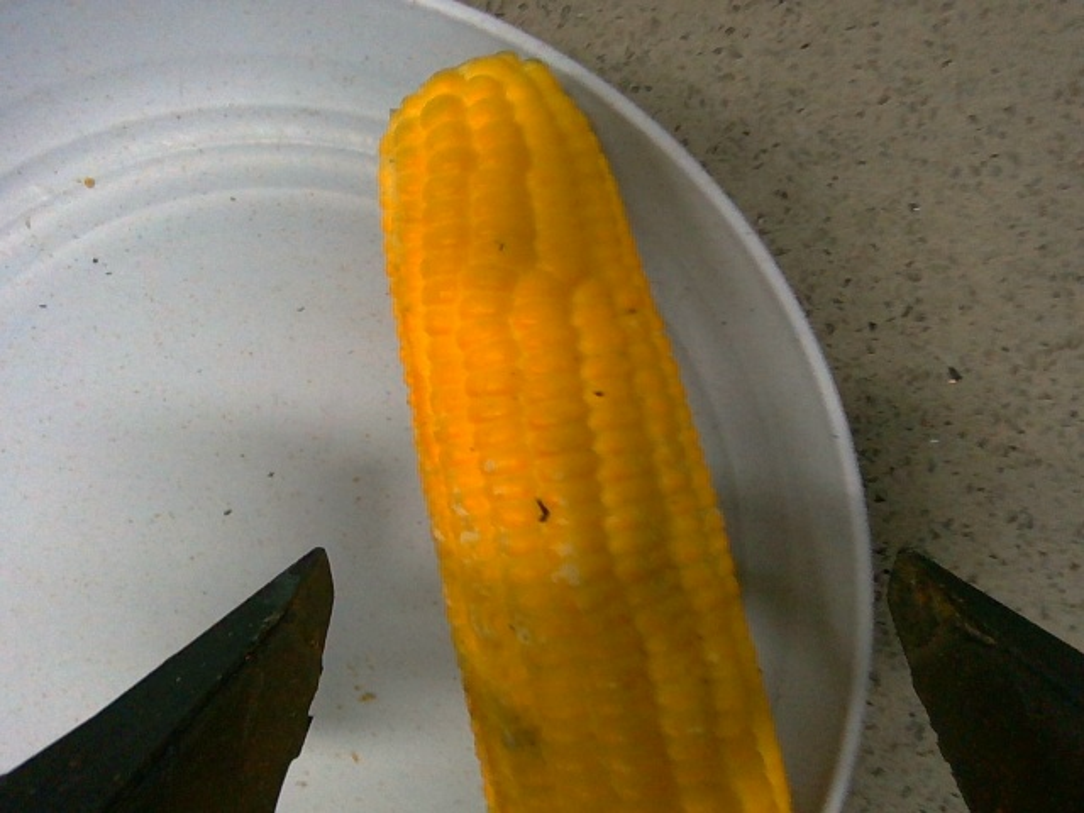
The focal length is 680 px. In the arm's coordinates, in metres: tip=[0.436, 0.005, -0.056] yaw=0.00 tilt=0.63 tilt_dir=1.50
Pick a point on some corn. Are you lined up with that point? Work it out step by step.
Corn: pixel (603, 644)
Where the gripper would land if lowered vertically: (595, 565)
Error right in the image ≈ 0.000 m
Error up in the image ≈ -0.010 m
Image right, in the arm's axes = (cos(yaw), sin(yaw)) = (cos(0.00), sin(0.00)) = (1.000, 0.000)
Image up, in the arm's axes = (-sin(yaw), cos(yaw)) = (0.000, 1.000)
Move = error right × image right + error up × image up = 0.000 × (1.000, 0.000) + (-0.010) × (0.000, 1.000) = (0.000, -0.010) m
New position = tip + move = (0.436, 0.005) + (0.000, -0.010) = (0.436, -0.005) m
Length of the move = √(0.000² + (-0.010)²) = 0.010 m
Lined up (within 0.02 m)? 0.010 < 0.02, so yes
